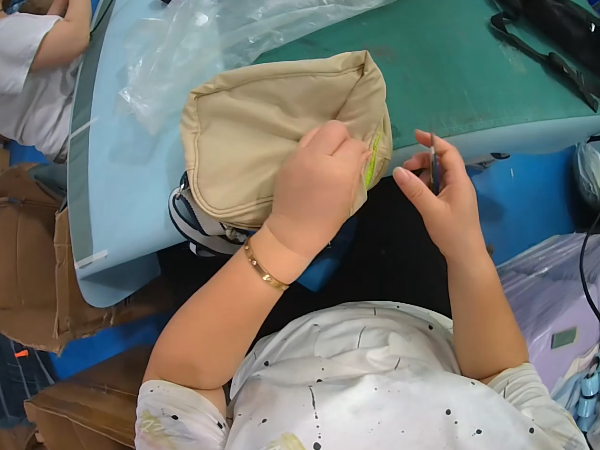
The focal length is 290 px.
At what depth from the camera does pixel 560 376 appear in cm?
44.1

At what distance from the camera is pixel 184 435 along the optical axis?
18.8 cm

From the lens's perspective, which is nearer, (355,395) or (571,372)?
(355,395)

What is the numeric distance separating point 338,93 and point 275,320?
1.435 ft

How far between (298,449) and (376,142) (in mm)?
294

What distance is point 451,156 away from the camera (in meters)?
0.257

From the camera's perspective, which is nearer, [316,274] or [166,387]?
[166,387]

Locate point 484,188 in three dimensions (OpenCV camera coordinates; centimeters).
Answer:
(71.6, -16.4, 97.2)

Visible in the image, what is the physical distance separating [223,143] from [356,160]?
0.136 meters

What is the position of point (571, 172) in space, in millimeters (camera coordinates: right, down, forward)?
(1240, -296, 901)

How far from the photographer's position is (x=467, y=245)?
249 millimetres

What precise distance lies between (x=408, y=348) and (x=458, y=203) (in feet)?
0.647

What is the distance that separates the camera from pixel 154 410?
0.200m

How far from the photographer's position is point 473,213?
250 mm

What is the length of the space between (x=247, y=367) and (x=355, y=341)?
0.181 m

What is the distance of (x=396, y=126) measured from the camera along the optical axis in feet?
1.018

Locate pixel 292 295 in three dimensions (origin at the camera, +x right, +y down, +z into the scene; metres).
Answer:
(-0.017, 0.139, 0.564)

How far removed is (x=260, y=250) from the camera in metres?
0.248

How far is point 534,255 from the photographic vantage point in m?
0.818

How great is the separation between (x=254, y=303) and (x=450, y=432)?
0.207 meters
